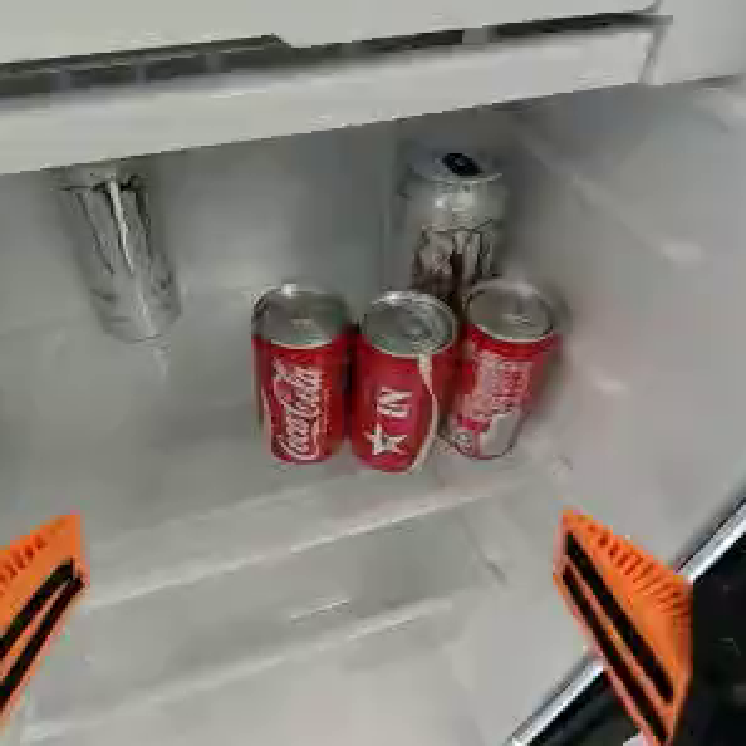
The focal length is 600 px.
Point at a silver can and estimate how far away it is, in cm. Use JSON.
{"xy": [455, 229], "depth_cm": 33.3}
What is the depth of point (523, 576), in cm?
45.7
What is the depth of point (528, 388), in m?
0.33
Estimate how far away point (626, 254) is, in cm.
28.8
